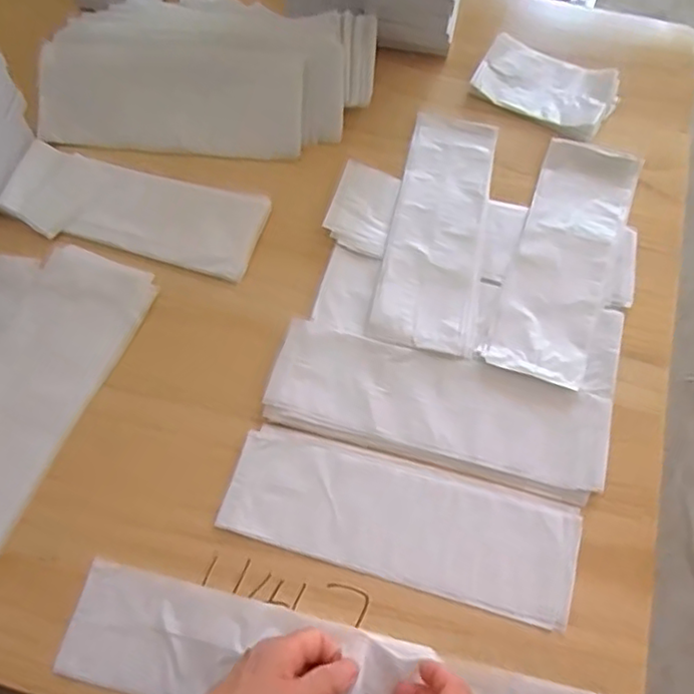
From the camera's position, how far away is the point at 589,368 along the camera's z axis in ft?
1.703

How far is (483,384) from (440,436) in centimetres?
5.5

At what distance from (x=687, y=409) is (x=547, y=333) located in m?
0.587

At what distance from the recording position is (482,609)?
17.96 inches

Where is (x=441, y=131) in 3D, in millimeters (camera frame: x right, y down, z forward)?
(89, -203, 617)

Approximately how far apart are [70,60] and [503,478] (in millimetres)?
523

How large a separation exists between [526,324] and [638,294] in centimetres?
10.1

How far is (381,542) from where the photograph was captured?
474 mm

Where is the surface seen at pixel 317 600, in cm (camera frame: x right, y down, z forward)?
(-2.1, 17.8, 46.1)

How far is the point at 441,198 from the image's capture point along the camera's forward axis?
588mm

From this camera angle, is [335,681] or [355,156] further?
[355,156]

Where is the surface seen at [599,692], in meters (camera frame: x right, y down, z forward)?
(0.166, 0.227, 0.430)

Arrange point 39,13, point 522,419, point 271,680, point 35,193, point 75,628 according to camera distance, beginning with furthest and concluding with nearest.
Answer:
point 39,13, point 35,193, point 522,419, point 75,628, point 271,680

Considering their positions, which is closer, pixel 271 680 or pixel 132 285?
pixel 271 680

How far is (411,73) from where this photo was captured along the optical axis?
2.107 ft

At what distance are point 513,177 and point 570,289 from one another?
0.124 metres

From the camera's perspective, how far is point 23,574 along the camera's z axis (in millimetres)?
469

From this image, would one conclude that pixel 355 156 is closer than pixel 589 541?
No

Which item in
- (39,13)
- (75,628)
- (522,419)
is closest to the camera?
(75,628)

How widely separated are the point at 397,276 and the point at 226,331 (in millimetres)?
151

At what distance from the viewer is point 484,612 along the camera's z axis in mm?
456

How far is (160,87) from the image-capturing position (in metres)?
0.604

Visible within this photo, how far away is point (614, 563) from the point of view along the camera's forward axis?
464mm
